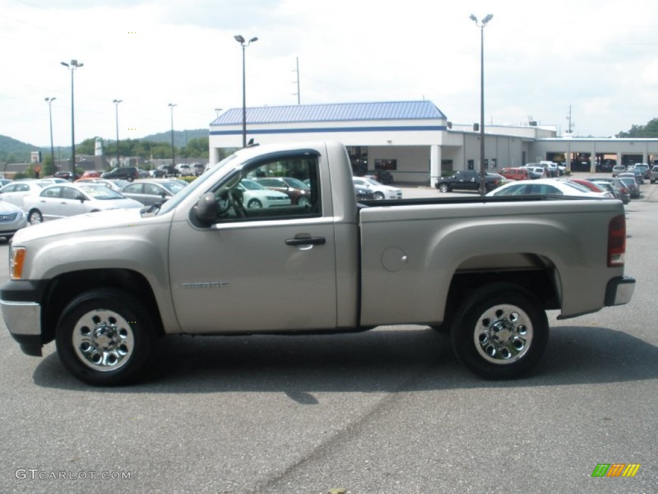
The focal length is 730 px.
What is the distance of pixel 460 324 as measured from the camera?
20.8 ft

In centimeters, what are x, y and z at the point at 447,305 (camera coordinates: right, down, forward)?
(110, 55, 679)

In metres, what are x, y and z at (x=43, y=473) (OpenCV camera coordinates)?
(-1.78, 1.41, 4.55)

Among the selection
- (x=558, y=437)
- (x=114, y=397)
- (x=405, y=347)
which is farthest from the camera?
(x=405, y=347)

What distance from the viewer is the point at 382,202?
7.61m

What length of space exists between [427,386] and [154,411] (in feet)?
7.48

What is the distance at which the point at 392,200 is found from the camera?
25.6 ft

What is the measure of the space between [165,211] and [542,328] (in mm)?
3412

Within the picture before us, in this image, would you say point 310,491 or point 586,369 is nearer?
point 310,491

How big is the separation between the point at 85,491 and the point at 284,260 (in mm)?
2486

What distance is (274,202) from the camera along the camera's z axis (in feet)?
20.6

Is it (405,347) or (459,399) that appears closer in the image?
(459,399)

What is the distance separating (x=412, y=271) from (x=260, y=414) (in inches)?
69.0

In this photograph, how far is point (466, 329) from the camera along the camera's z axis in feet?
20.8

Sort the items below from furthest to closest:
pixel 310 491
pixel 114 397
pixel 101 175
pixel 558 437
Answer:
pixel 101 175 > pixel 114 397 > pixel 558 437 > pixel 310 491

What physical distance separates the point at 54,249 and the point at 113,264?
21.0 inches

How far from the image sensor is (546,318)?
6391mm

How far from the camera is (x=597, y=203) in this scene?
21.0ft

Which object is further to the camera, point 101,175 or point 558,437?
point 101,175

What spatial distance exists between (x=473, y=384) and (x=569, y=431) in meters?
1.22

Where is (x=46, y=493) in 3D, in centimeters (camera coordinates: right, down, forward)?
(-166, 145, 430)

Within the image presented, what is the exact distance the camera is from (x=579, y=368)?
676cm

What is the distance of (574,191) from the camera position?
22.4 meters
